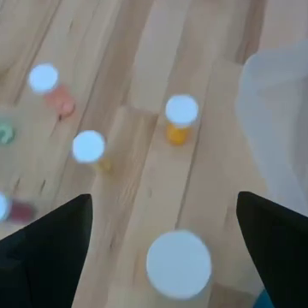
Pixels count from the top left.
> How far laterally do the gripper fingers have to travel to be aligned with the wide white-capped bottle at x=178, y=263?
Right: 1.8 centimeters.
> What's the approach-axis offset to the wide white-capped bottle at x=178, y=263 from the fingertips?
~5.7 centimeters.
